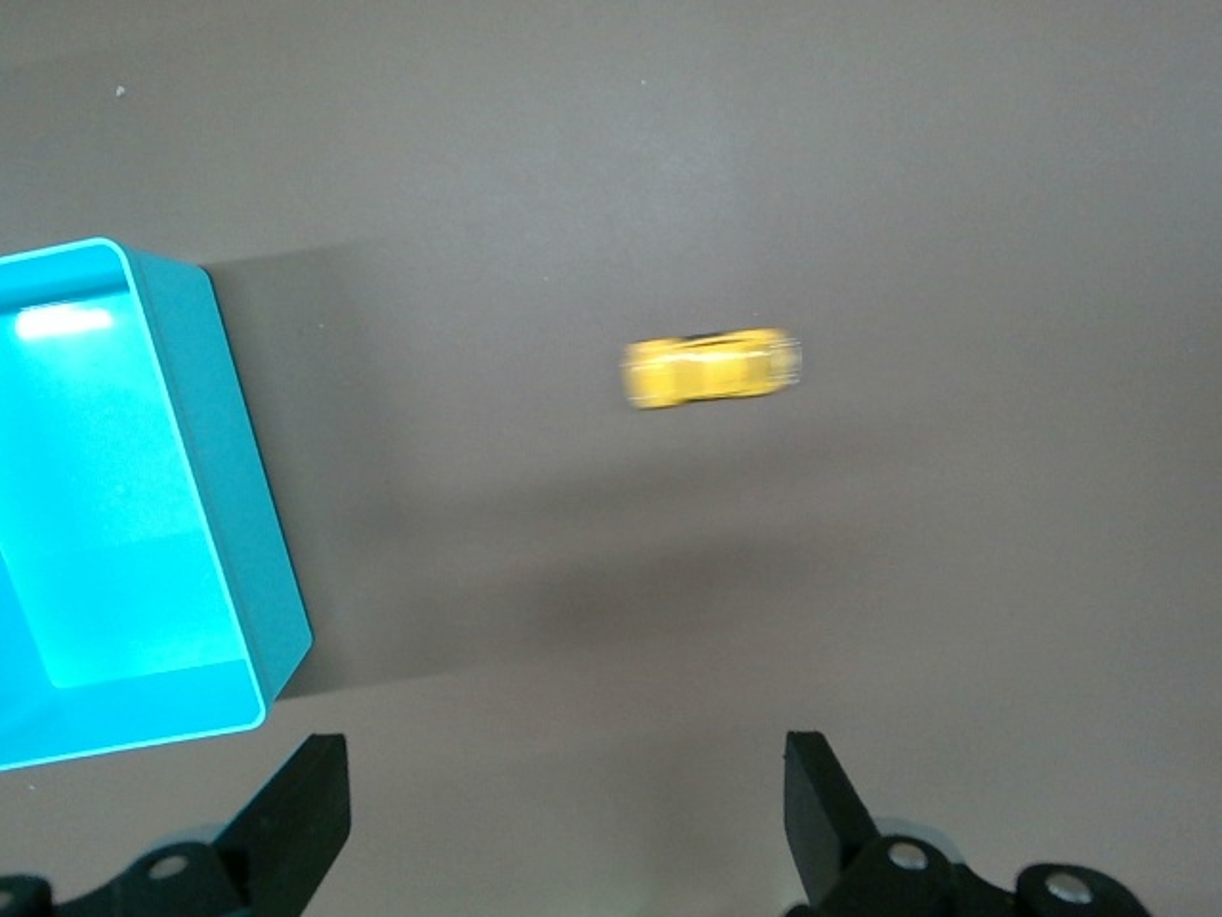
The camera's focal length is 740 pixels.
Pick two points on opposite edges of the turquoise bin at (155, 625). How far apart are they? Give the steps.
True size: about 32.5 cm
Edges: (155, 256), (155, 744)
Apparent size = 744 - 256 = 488 px
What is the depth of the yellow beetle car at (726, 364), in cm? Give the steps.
True size: about 12.6 cm
Edges: (625, 377), (800, 356)
Apparent size = sqrt((800 - 625)^2 + (377 - 356)^2) = 176 px
Depth = focal length * true size / apparent size = 740 * 12.6 / 176 = 53.0 cm
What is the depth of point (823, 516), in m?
0.56
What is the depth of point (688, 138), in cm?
50.0
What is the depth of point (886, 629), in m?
0.58
